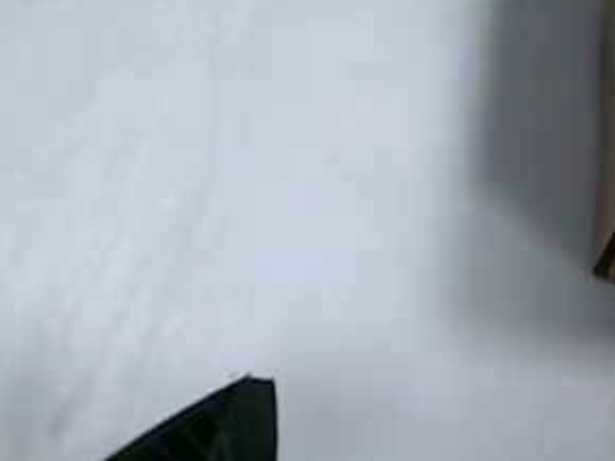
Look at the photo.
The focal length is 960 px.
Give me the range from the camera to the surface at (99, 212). About 22.1 centimetres.
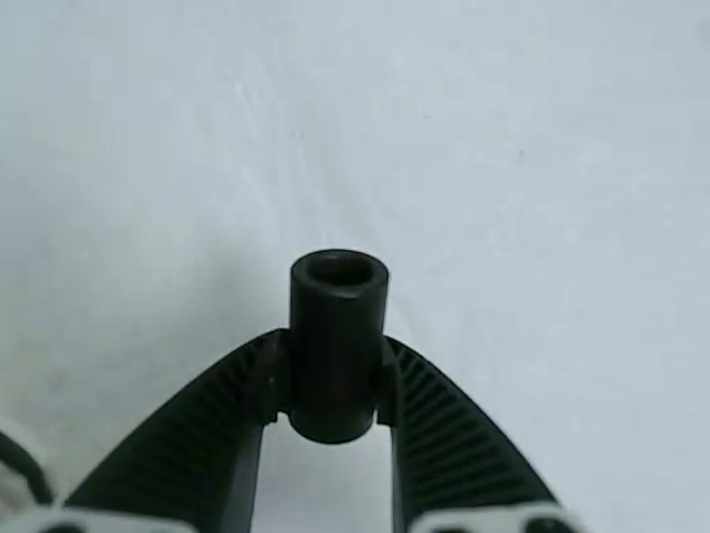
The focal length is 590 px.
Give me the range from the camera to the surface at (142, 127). About 18.8 centimetres.
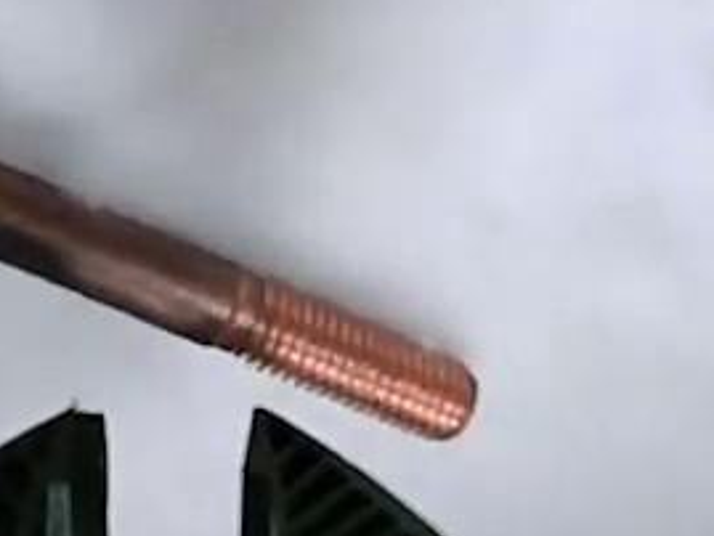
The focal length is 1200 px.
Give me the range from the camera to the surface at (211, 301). About 12.7 centimetres.
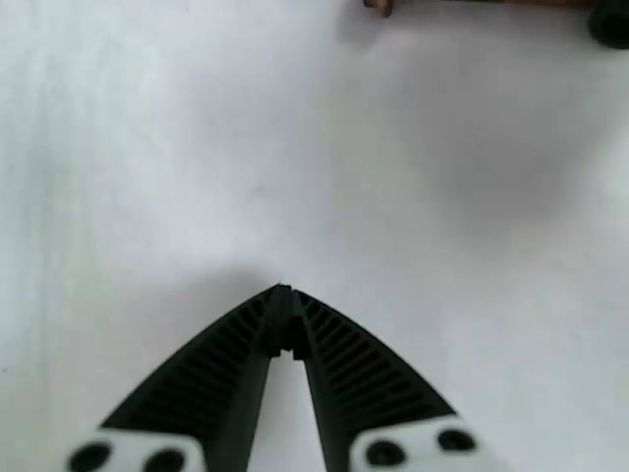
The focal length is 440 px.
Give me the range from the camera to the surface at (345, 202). About 15.7 centimetres.
